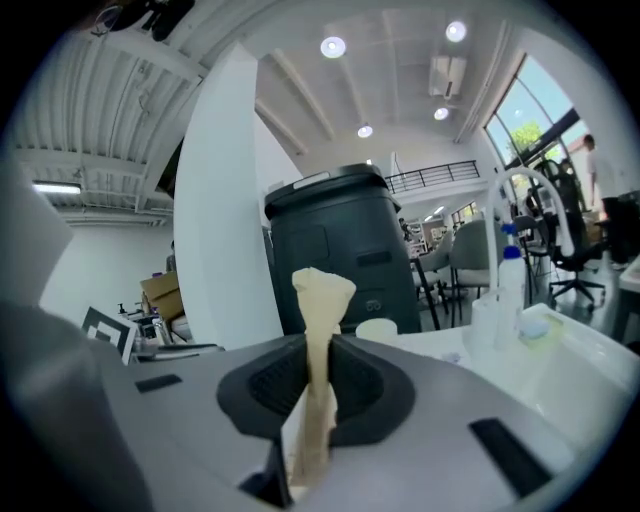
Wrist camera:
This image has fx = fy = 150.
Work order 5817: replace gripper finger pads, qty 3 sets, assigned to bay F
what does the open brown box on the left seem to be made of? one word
cardboard
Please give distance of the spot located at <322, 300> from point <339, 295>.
~1.4 centimeters
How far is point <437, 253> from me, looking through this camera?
~93.6 centimeters
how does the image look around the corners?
dark, with fisheye vignetting
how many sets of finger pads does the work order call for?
3 sets
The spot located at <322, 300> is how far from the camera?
~11.1 centimeters
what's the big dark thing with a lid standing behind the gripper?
It's a large dark plastic bin.
